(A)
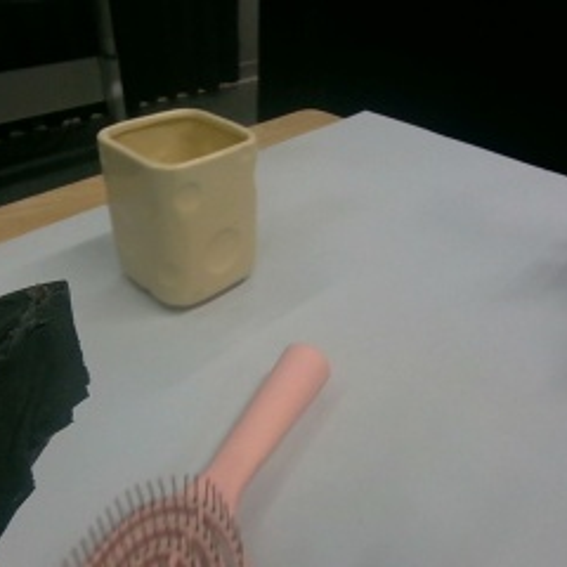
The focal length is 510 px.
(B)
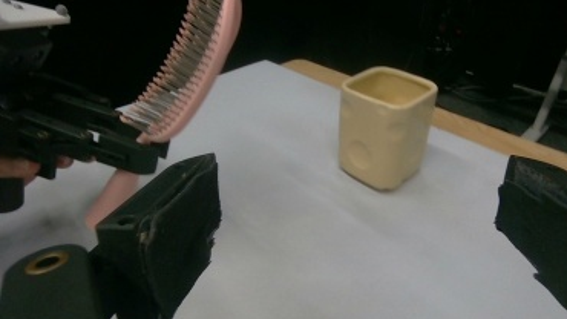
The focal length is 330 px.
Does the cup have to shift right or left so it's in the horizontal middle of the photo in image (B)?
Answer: Left
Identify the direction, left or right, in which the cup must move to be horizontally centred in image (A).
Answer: Right
